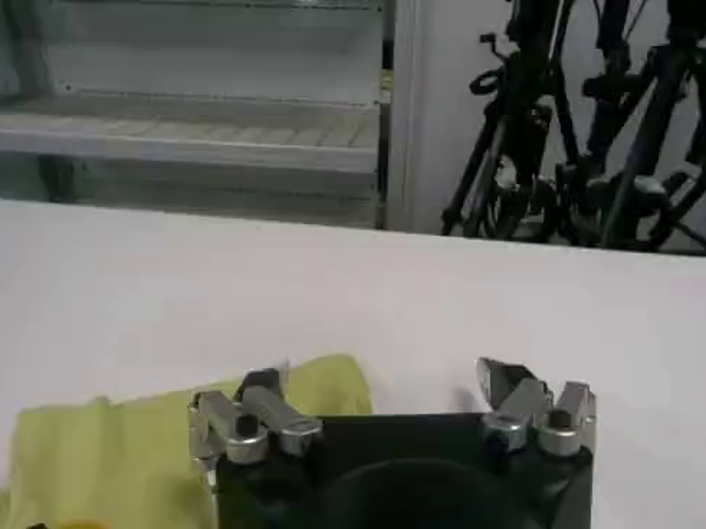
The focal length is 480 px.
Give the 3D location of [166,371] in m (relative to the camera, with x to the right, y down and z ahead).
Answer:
(-0.095, 0.055, 0.247)

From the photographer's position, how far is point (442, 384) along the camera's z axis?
0.24 metres

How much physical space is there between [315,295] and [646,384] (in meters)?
0.20

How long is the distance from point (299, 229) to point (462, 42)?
3.073ft

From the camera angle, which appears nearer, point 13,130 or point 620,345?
point 620,345

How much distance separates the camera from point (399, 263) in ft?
1.14

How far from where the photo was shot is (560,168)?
35.52 inches

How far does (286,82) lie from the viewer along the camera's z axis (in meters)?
1.14

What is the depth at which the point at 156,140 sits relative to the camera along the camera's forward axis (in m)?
0.87

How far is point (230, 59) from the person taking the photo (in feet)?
3.74

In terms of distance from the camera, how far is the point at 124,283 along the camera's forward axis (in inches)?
12.69

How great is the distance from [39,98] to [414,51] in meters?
0.92

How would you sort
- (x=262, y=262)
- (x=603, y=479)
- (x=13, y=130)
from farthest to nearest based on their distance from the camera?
(x=13, y=130)
(x=262, y=262)
(x=603, y=479)

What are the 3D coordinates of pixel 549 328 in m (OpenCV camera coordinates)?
(0.118, 0.038, 0.279)

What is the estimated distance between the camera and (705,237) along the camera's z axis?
1.12 metres

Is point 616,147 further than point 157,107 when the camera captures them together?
No

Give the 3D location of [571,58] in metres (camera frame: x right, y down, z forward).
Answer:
(0.511, -0.481, 1.089)

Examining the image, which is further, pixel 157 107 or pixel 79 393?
pixel 157 107

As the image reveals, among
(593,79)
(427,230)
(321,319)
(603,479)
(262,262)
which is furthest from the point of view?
(427,230)

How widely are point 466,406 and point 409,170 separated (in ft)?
3.55

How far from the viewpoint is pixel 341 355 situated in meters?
0.25

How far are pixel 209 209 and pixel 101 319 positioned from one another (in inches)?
40.93

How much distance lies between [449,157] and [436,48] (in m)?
0.27
